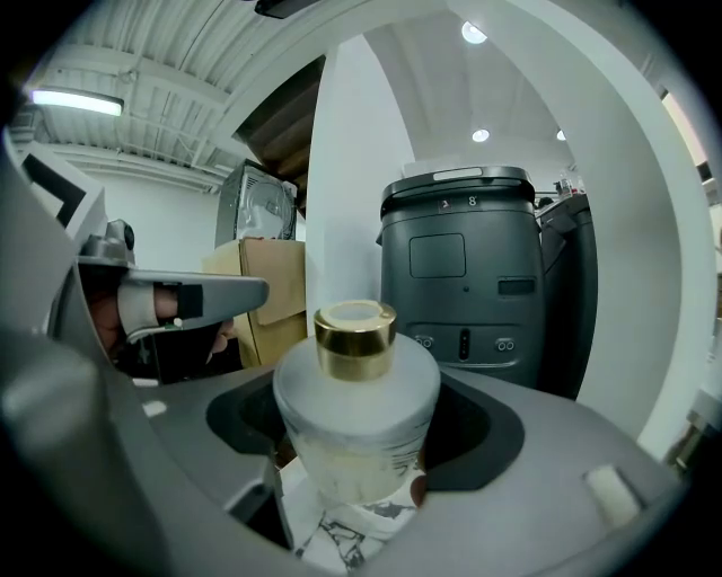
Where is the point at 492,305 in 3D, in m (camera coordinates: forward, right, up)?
(0.391, 0.352, -0.060)

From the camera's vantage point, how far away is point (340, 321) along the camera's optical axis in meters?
0.072

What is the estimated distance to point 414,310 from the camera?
0.489 meters

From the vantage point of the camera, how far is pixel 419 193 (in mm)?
456

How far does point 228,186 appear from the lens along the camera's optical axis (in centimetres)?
113.9

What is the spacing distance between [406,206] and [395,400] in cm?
53.9

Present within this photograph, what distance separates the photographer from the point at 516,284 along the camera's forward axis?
14.42 inches

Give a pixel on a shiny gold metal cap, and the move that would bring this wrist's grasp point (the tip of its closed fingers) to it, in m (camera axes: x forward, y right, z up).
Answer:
(355, 337), offset (-0.041, 0.005, 0.032)

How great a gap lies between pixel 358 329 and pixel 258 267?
492 mm

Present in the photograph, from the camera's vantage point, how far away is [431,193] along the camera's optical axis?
44.6cm

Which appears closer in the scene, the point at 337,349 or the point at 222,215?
the point at 337,349

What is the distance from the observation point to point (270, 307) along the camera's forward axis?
47.7 centimetres

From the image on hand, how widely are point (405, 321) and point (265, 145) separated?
239.6cm

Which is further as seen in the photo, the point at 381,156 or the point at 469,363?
the point at 381,156

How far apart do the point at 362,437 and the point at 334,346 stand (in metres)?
0.039

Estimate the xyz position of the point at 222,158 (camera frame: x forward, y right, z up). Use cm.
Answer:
(162.4, -184.4, 168.2)

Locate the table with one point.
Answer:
(339, 550)

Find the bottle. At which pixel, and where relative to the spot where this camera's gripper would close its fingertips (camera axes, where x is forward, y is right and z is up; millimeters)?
(358, 422), offset (-49, 6, -2)

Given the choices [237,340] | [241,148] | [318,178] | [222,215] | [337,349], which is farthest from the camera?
[241,148]

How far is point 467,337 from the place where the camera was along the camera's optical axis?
16.40 inches
